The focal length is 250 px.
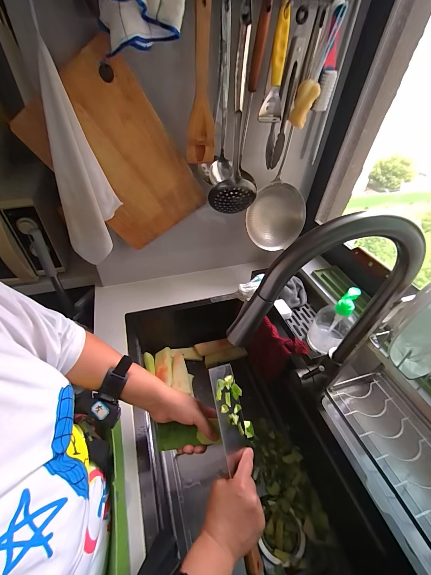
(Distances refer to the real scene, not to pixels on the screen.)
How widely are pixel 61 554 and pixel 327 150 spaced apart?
2.924 feet

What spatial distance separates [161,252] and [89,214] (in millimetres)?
310

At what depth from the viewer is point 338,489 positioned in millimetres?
564

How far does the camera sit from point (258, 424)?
2.237 ft

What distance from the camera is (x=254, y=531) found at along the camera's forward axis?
0.343 meters

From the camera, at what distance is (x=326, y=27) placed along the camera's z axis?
1.585 feet

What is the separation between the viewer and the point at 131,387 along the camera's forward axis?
404mm

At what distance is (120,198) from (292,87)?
42.6 cm

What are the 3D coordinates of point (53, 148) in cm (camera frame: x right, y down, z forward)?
(-31.9, -27.1, 47.5)

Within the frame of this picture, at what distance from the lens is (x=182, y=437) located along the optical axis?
0.426 metres

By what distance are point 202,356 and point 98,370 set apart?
1.453ft

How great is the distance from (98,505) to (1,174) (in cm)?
93.4

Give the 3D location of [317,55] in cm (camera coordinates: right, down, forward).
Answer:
(19.3, -43.9, 49.9)

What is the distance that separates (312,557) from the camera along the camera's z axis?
0.501 m

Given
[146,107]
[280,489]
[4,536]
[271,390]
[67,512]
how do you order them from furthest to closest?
1. [271,390]
2. [280,489]
3. [146,107]
4. [67,512]
5. [4,536]

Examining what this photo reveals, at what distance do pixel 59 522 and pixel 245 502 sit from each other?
255 mm

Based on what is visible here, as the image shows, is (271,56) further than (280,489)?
No

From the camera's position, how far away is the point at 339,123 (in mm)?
647

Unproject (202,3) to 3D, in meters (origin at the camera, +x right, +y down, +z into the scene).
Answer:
(-0.023, -0.443, 0.403)

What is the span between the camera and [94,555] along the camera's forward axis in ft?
0.944

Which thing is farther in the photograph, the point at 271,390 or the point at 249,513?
the point at 271,390

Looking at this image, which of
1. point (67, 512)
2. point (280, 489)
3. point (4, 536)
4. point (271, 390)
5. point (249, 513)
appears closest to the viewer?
point (4, 536)

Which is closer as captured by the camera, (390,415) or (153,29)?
(153,29)
